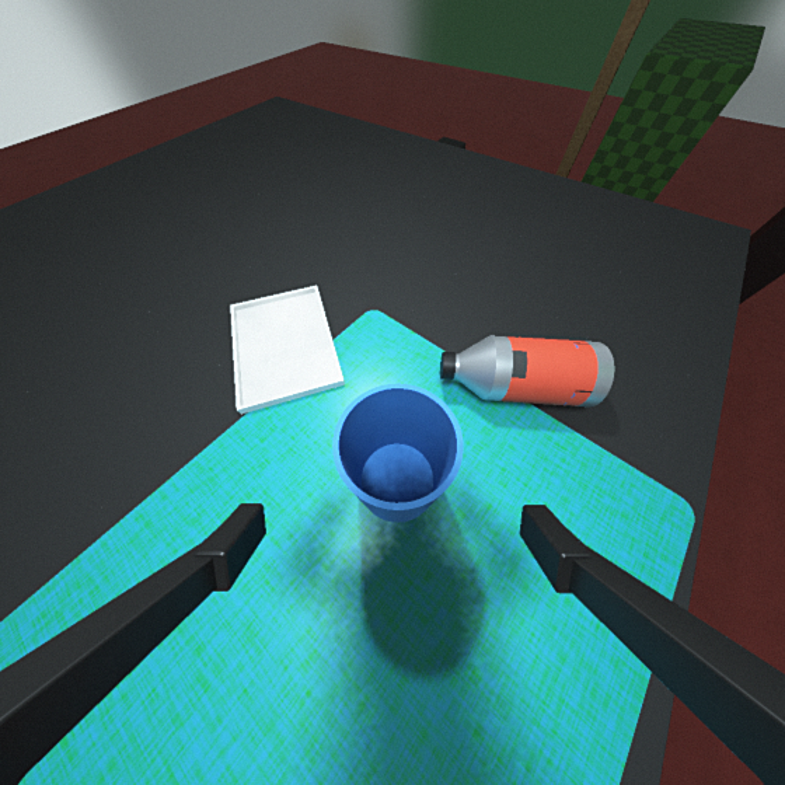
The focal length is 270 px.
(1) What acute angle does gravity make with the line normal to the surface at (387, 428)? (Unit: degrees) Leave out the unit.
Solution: 90
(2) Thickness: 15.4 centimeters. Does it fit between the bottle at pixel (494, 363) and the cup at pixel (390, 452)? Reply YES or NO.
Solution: NO
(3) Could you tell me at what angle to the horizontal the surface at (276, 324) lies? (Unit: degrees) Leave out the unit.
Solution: 0
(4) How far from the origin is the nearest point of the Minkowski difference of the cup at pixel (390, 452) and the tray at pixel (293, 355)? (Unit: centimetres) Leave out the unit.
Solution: 8.7
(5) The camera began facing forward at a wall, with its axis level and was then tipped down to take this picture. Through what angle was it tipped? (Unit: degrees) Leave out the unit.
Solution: 61
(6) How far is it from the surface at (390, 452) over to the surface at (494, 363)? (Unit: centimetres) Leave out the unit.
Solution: 13.6
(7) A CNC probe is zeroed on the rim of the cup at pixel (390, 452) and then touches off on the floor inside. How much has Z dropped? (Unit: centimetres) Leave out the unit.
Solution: 11.8
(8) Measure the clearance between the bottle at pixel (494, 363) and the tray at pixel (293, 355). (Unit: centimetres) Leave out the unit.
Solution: 11.1
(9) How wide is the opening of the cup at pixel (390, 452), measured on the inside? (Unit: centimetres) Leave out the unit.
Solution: 7.2
